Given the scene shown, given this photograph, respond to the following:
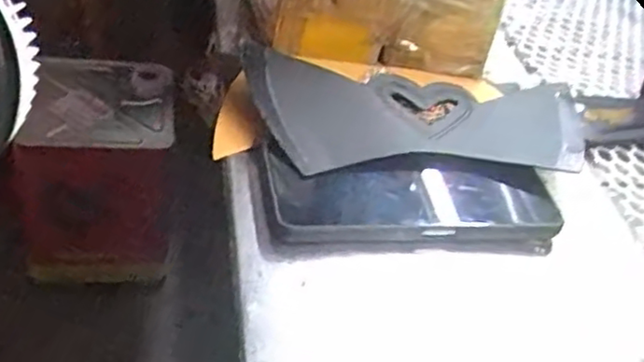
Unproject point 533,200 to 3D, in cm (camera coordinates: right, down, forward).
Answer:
(11.9, 1.1, 38.7)

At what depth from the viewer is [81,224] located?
46.07 inches

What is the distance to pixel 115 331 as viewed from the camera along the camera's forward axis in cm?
125.9

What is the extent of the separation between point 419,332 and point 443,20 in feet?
0.693

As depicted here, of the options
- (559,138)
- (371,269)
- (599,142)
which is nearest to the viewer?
(371,269)

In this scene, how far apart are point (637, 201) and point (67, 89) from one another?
37.12 inches

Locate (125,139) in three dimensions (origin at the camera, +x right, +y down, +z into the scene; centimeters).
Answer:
(-31.8, -6.7, 111.0)

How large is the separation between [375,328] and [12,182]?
0.900m

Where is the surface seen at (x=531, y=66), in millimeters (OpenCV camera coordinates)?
(183, -100, 596)

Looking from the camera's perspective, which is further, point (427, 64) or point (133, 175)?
point (133, 175)

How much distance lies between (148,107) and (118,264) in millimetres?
296

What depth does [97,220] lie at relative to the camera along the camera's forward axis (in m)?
1.168

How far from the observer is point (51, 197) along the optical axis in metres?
1.133

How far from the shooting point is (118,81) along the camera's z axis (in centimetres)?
116.4

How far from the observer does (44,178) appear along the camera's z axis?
111.4 centimetres

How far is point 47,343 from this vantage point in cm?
125.6

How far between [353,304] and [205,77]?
1.247 meters

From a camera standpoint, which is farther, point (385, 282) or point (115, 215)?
point (115, 215)

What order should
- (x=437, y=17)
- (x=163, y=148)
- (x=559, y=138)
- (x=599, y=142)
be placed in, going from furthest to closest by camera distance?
(x=163, y=148) → (x=599, y=142) → (x=437, y=17) → (x=559, y=138)

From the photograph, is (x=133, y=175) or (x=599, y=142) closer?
(x=599, y=142)

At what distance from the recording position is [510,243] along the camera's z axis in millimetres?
375

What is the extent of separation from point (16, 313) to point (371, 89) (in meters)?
1.042

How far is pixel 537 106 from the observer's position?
435mm
